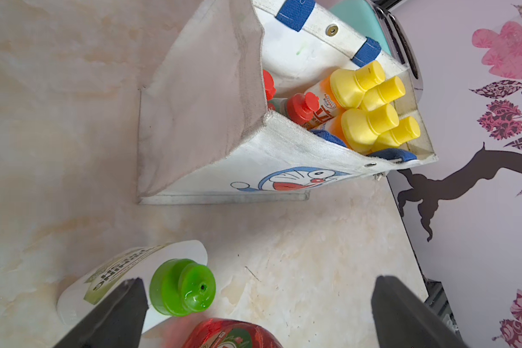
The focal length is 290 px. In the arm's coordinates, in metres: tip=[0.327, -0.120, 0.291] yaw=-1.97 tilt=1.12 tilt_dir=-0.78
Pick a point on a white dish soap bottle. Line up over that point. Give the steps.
White dish soap bottle: at (173, 271)
Going straight down, the gripper lands at: (87, 303)
Offset right in the picture ≈ 0.010 m
Offset up in the picture ≈ 0.015 m
Picture right, in the arm's axes = (cos(yaw), sin(yaw)) = (cos(-1.97), sin(-1.97)) = (-0.389, -0.921)
Picture up, in the arm's axes = (-sin(yaw), cos(yaw)) = (0.921, -0.389)
Move = offset right × picture right + offset up × picture up = 0.010 × (-0.389, -0.921) + 0.015 × (0.921, -0.389) = (0.010, -0.015) m
Target = tip + move = (0.327, -0.120) + (0.010, -0.015) = (0.337, -0.135) m
Length of the move = √(0.010² + (-0.015)²) = 0.018 m
Lined up before moving (within 0.02 m)? 0.018 < 0.02, so yes
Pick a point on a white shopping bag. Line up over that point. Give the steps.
White shopping bag: at (221, 150)
Going straight down, the gripper lands at: (87, 303)
Offset right in the picture ≈ 0.041 m
Offset up in the picture ≈ 0.103 m
Picture right, in the arm's axes = (cos(yaw), sin(yaw)) = (cos(-1.97), sin(-1.97)) = (-0.389, -0.921)
Picture up, in the arm's axes = (-sin(yaw), cos(yaw)) = (0.921, -0.389)
Move = offset right × picture right + offset up × picture up = 0.041 × (-0.389, -0.921) + 0.103 × (0.921, -0.389) = (0.079, -0.078) m
Target = tip + move = (0.327, -0.120) + (0.079, -0.078) = (0.406, -0.198) m
Length of the move = √(0.079² + (-0.078)²) = 0.111 m
Lined up before moving (within 0.02 m)? 0.111 ≥ 0.02, so no
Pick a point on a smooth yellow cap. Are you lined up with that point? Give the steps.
Smooth yellow cap: at (405, 132)
Going straight down, the gripper lands at: (87, 303)
Offset right in the picture ≈ 0.275 m
Offset up in the picture ≈ 0.177 m
Picture right, in the arm's axes = (cos(yaw), sin(yaw)) = (cos(-1.97), sin(-1.97)) = (-0.389, -0.921)
Picture up, in the arm's axes = (-sin(yaw), cos(yaw)) = (0.921, -0.389)
Move = offset right × picture right + offset up × picture up = 0.275 × (-0.389, -0.921) + 0.177 × (0.921, -0.389) = (0.056, -0.322) m
Target = tip + move = (0.327, -0.120) + (0.056, -0.322) = (0.383, -0.442) m
Length of the move = √(0.056² + (-0.322)²) = 0.327 m
Lined up (within 0.02 m)? 0.327 ≥ 0.02, so no
